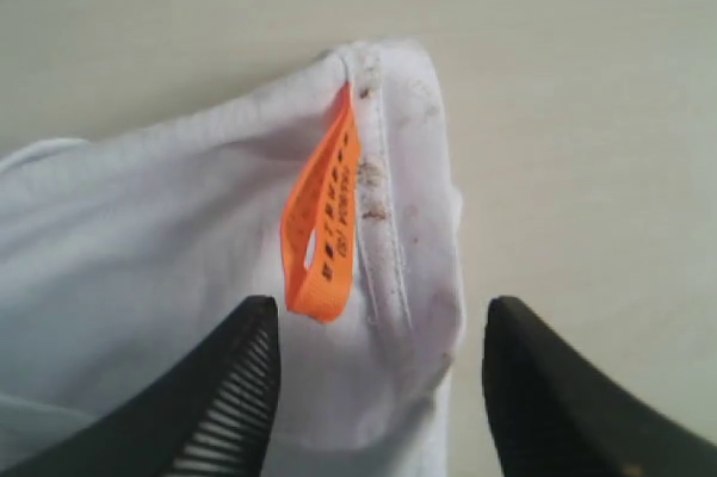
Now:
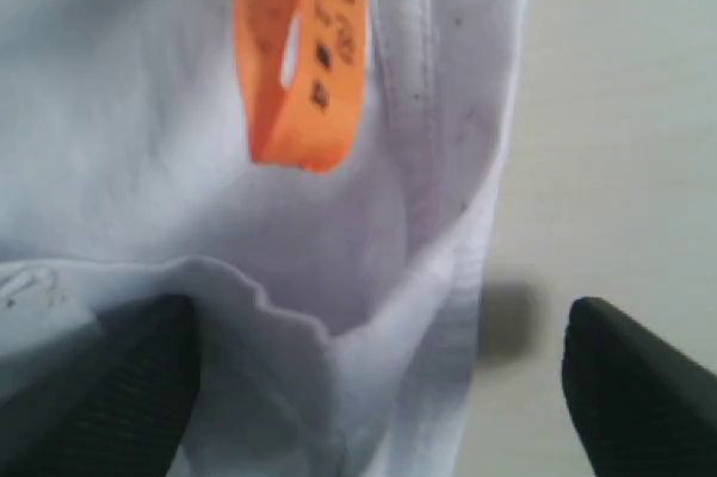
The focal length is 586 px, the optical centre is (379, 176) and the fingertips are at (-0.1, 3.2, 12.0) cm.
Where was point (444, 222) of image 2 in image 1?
[426, 376]
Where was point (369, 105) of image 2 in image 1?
[358, 302]
